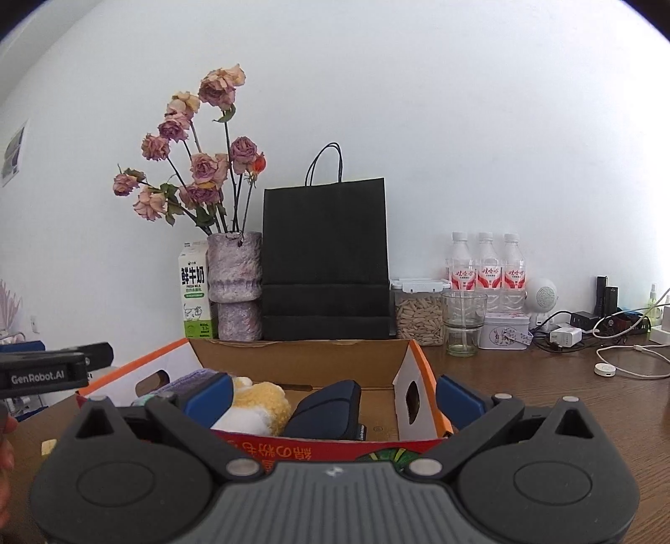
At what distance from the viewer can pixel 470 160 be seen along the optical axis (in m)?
0.618

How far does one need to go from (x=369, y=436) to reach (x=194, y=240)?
692 millimetres

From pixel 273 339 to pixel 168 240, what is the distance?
0.451 m

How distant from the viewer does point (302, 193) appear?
601mm

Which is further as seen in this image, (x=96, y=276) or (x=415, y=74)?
(x=96, y=276)

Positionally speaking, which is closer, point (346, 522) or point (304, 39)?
point (346, 522)

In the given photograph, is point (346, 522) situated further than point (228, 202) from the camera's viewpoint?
No

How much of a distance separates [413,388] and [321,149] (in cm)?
56.2

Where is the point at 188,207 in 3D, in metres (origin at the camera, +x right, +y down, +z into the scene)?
(-0.345, -0.222, 0.648)

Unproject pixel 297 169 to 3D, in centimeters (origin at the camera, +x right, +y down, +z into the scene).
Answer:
(-9.2, -31.5, 68.9)

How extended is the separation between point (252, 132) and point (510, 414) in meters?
0.817

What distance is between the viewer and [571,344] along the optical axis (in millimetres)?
485

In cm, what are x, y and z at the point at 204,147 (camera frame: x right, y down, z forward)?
(-35.7, -42.1, 71.9)

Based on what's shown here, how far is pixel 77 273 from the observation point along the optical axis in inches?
34.40

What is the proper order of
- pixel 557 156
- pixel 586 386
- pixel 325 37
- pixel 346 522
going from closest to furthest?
pixel 346 522 < pixel 586 386 < pixel 557 156 < pixel 325 37

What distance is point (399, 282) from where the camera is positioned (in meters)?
0.605

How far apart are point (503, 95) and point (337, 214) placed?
1.808 feet

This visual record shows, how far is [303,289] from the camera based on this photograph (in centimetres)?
61.2

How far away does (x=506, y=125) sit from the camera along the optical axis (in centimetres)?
58.5

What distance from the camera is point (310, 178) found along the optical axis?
0.679m

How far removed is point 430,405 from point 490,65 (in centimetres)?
84.2

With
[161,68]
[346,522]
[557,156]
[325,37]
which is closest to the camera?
[346,522]

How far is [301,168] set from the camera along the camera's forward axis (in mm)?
687
